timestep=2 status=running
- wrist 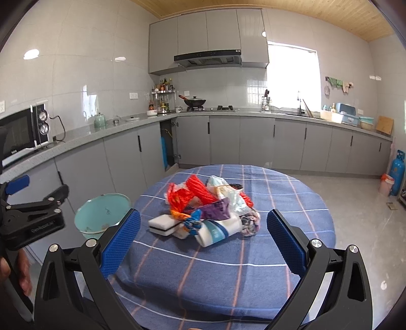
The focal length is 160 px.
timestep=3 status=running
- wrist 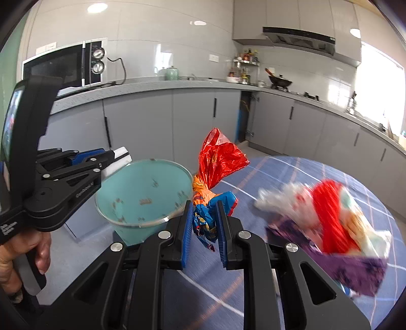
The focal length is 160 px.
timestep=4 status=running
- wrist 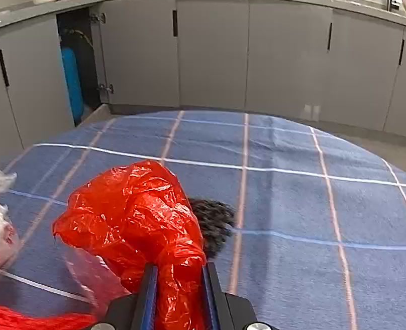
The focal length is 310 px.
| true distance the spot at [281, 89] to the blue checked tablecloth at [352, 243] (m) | 1.508 |
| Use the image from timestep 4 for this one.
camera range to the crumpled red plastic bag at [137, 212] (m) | 0.122 |
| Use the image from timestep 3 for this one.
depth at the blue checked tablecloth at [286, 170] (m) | 0.359 |
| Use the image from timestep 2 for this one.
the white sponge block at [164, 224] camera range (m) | 0.303 |
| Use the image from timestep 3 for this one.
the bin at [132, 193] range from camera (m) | 0.397 |
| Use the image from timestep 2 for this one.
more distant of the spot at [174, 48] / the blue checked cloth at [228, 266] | spot at [174, 48] |
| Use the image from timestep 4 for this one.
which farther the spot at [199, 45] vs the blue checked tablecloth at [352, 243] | spot at [199, 45] |
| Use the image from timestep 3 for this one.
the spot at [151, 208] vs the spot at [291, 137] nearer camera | spot at [151, 208] |
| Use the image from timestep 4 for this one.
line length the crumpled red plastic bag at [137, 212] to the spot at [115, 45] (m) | 1.743 |
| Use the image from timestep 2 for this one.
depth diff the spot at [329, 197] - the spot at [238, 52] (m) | -0.264 |
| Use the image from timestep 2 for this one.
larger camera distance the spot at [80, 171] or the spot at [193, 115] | spot at [193, 115] |
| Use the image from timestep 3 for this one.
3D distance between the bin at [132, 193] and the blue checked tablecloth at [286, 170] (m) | 0.415 |
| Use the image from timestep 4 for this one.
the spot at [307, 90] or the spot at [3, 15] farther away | spot at [307, 90] |
